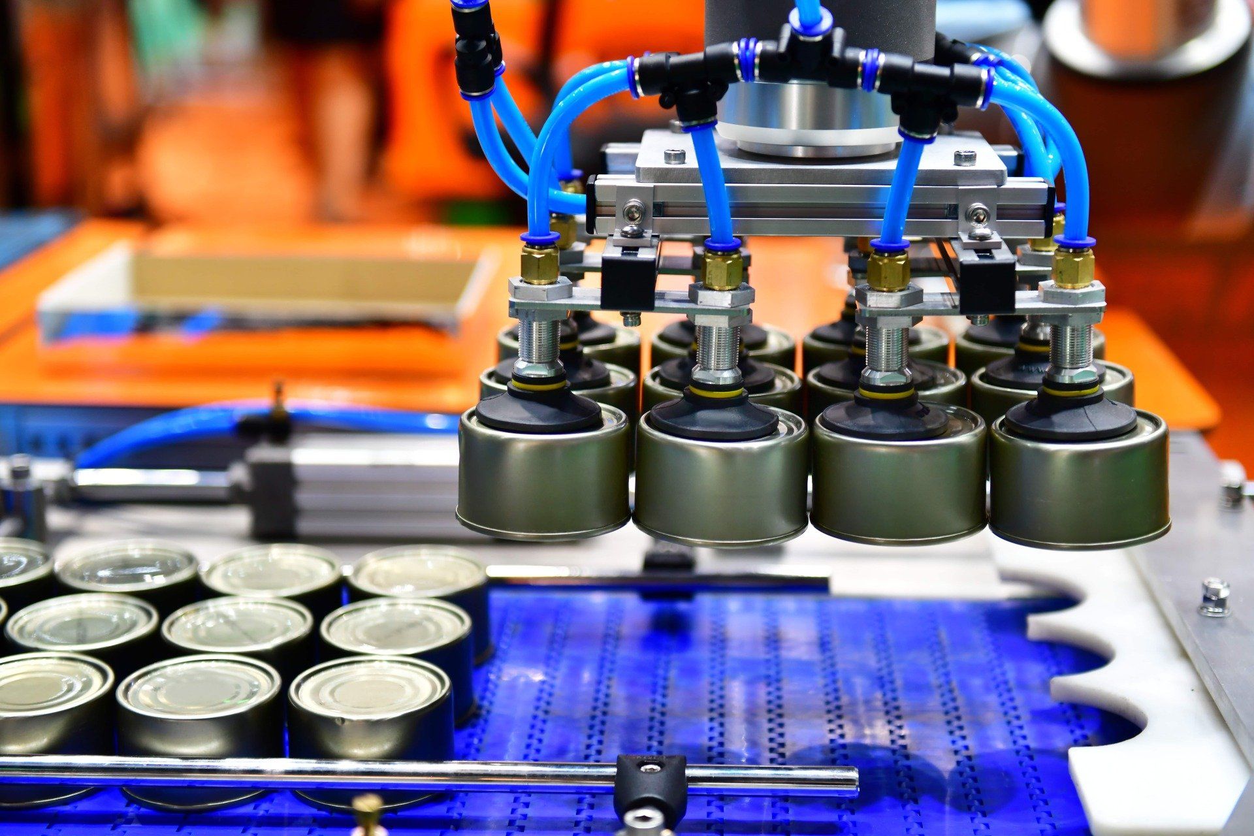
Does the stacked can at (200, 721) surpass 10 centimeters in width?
No
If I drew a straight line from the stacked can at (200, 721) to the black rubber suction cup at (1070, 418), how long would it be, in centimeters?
46.4 centimeters
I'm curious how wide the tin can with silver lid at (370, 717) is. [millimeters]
85 millimeters
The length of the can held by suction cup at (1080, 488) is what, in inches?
3.3 inches
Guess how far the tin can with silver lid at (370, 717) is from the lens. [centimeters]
115.8 centimeters
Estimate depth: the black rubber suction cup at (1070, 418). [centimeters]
109.6 centimeters
